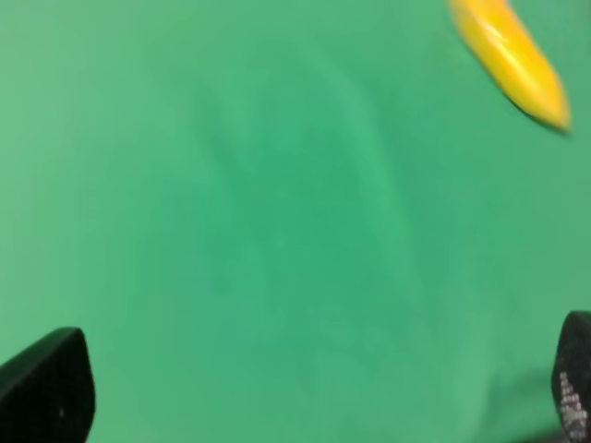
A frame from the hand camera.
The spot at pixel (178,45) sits 42.4 centimetres from the camera.
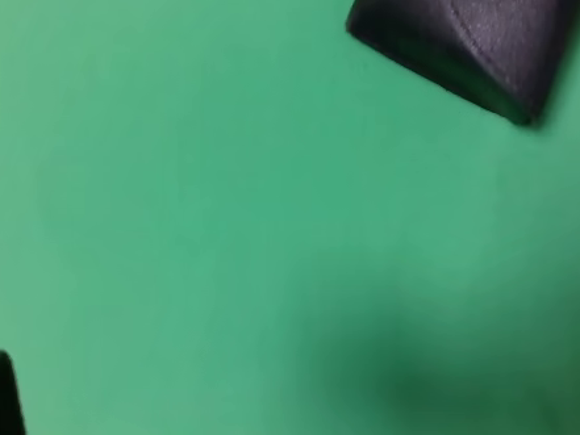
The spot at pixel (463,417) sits 28.5 centimetres from the camera.
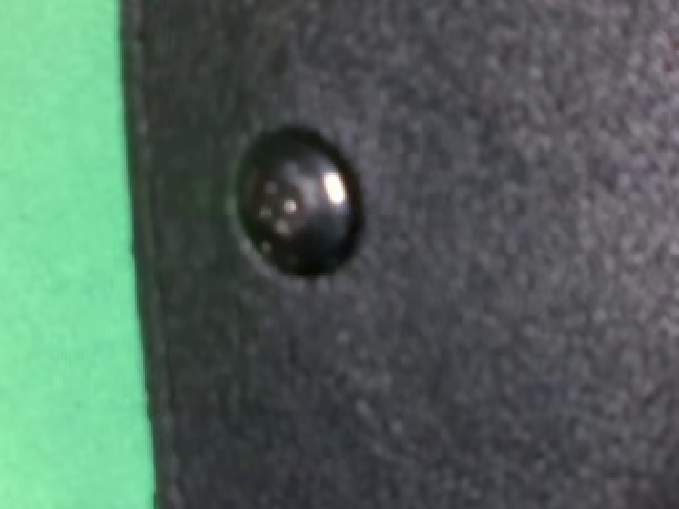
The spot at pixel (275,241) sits 7.1 centimetres from the camera.
